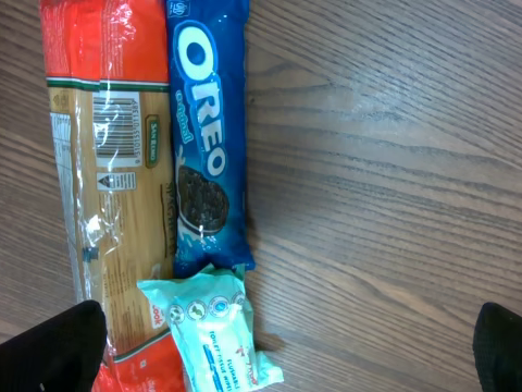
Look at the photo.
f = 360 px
Quick one: is the blue Oreo packet at (204, 21) leftward of the tool tip? Return a boolean.
true

How far left/right must the TCP travel to sit in line with the orange cracker pack at (103, 34)?
left 0.099 meters

Along the gripper's pointing direction, would the blue Oreo packet at (204, 21) lie beyond a 0.08 meters advance? Return a boolean.
true

What's the remaining forward stroke to the orange cracker pack at (103, 34)?
approx. 0.140 meters

